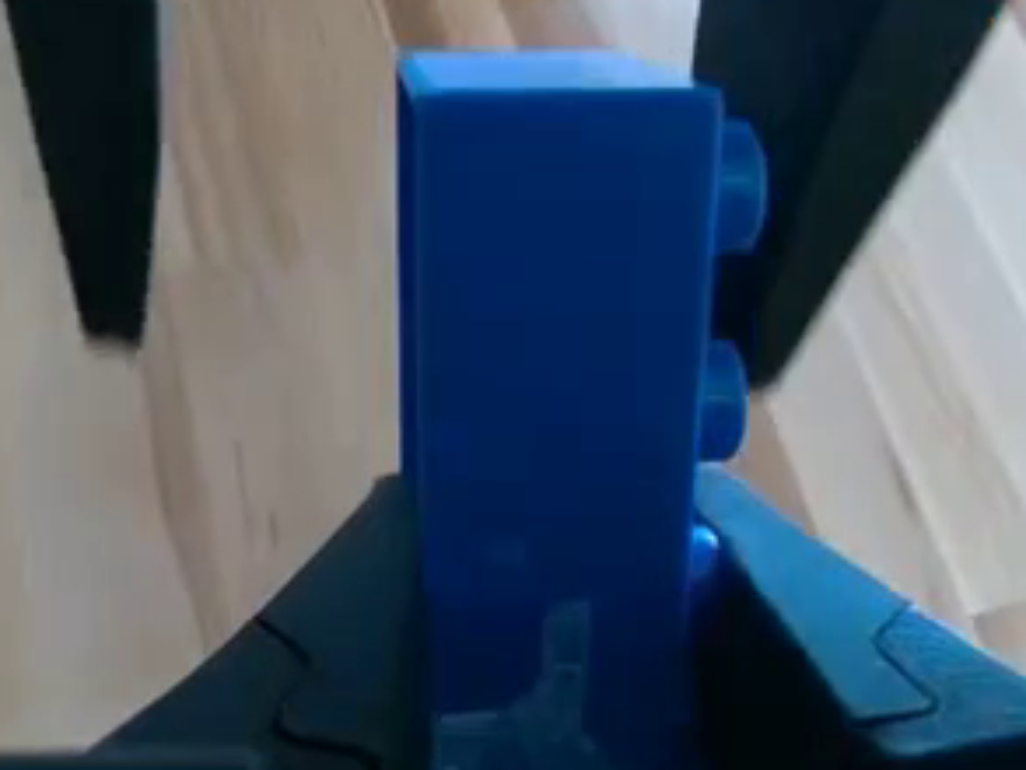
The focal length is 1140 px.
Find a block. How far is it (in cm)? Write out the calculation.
Pixel: (555, 621)
Opposite edges: (407, 484), (691, 484)
Size in pixels = 691 - 407 = 284 px
True size ≈ 2.1 cm
Distance from the camera = focal length · true size / size in pixels = 1140 · 2.1 / 284 = 8.4 cm
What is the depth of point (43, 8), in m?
0.083
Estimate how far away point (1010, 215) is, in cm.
44.5
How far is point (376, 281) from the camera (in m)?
0.321
